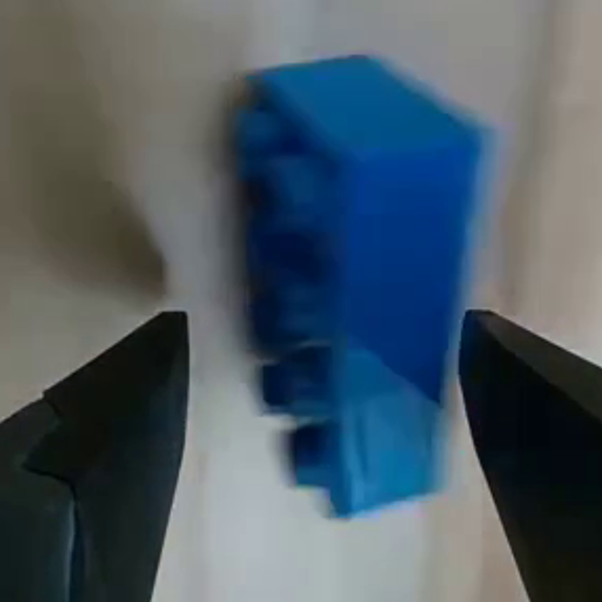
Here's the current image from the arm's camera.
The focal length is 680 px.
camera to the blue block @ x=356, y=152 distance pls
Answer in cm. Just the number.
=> 7.8
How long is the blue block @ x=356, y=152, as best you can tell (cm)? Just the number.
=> 6.4
